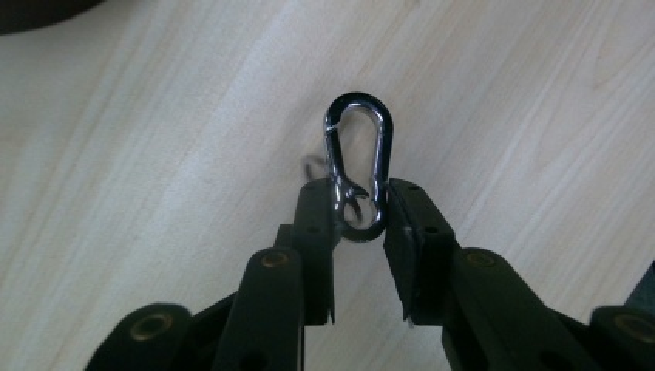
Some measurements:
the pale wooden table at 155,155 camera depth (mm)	120
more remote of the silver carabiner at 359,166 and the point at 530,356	silver carabiner at 359,166
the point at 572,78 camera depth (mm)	136
